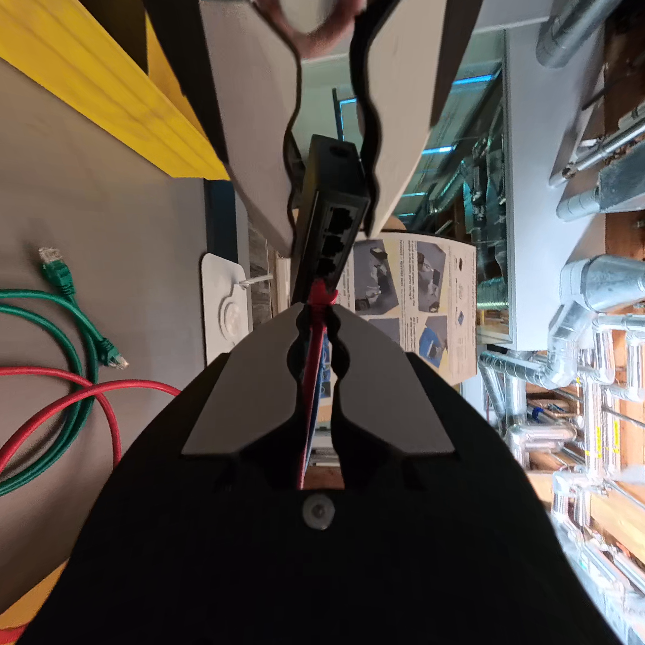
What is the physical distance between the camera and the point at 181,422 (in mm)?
71

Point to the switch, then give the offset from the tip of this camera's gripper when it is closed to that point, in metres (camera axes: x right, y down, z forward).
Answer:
(328, 195), offset (0.004, -0.045, -0.036)

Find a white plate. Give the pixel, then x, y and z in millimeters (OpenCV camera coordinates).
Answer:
(223, 307), at (-180, -28, 492)

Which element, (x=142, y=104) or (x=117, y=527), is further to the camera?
(x=142, y=104)

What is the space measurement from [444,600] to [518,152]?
11.178 feet

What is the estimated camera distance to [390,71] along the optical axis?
9.4 centimetres

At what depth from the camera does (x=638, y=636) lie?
169.6 centimetres

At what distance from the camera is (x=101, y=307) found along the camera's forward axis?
270 mm

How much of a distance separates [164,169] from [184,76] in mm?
341

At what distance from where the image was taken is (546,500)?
255.4 centimetres

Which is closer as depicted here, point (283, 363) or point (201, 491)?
point (201, 491)

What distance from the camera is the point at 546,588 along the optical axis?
43 mm

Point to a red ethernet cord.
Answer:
[312,366]

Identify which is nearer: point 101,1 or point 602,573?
point 101,1

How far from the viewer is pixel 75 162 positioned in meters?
0.25

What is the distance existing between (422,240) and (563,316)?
270.6 centimetres

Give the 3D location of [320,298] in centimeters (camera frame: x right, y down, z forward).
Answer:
(-0.1, -1.3, 13.9)

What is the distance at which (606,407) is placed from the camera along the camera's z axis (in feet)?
7.53

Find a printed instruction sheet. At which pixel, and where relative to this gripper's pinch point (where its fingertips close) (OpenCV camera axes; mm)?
(419, 296), offset (173, -39, 335)

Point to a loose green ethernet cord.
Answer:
(85, 320)

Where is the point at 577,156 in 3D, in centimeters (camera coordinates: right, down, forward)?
(224.2, -145.9, 237.8)

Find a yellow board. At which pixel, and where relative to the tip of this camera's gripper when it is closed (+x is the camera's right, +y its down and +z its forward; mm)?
(104, 87), offset (-174, -182, 72)

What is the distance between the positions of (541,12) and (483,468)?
390.5cm
